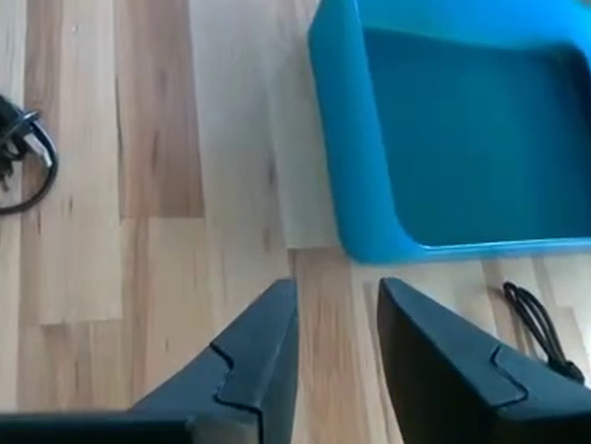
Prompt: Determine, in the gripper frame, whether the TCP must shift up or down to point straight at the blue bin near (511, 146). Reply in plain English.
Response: It's down in the gripper's frame.

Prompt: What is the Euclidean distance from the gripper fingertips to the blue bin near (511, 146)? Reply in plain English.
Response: About 0.318 m.

